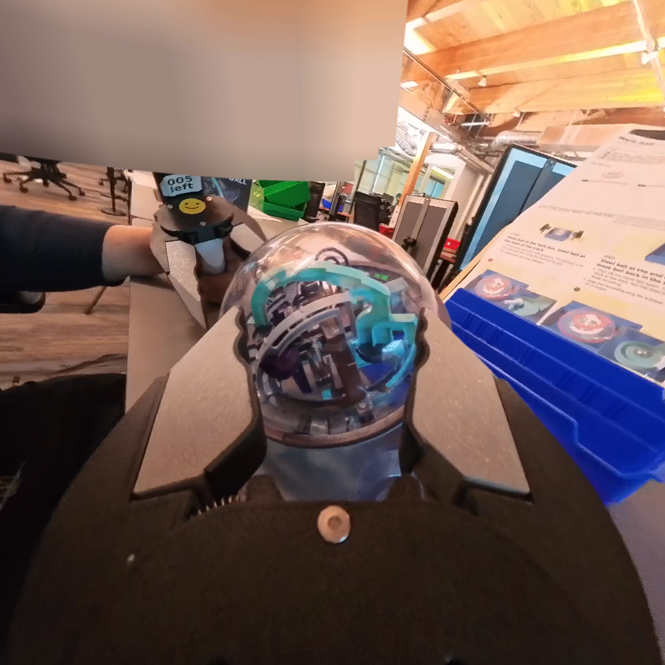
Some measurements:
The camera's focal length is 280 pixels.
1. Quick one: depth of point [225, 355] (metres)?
Close to 0.097 m.
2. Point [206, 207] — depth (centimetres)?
Somewhere near 30.0 cm.
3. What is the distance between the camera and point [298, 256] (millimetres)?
150 mm or so.
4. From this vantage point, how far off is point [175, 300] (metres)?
Roughly 0.352 m from the viewpoint.
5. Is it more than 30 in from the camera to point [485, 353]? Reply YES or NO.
NO
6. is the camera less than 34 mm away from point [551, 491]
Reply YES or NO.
NO
